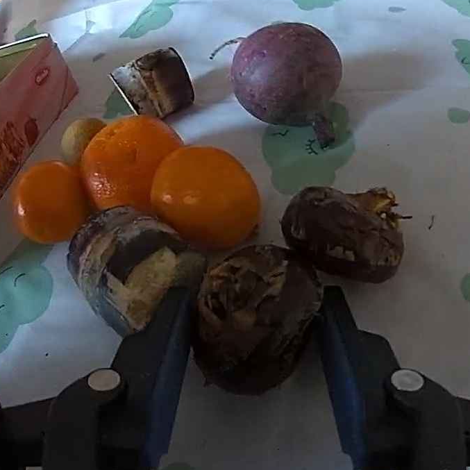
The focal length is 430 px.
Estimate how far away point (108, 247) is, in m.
0.12
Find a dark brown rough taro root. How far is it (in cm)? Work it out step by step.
Location: (259, 298)
Endpoints: (199, 299), (308, 337)
Apparent span = sqrt((308 - 199)^2 + (337 - 299)^2) = 115 px
True span ≈ 2.9 cm
Distance from the camera = focal length * true span / apparent span = 430 * 2.9 / 115 = 10.8 cm
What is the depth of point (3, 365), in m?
0.14
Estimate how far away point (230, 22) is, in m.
0.31
